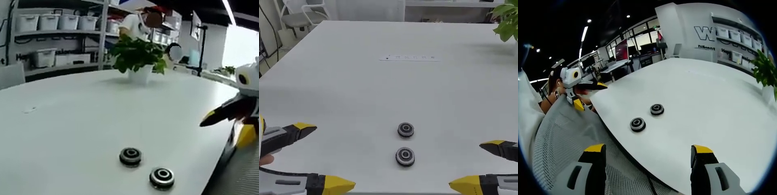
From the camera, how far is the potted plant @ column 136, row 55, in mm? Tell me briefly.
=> I'd estimate 932 millimetres.
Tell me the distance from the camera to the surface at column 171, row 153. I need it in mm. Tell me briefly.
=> Close to 335 millimetres.
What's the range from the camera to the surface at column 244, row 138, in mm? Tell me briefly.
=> 231 millimetres, roughly.
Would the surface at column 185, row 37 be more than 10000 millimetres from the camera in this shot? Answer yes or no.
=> no
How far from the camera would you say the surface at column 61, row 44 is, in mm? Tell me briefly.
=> That's 2741 millimetres.
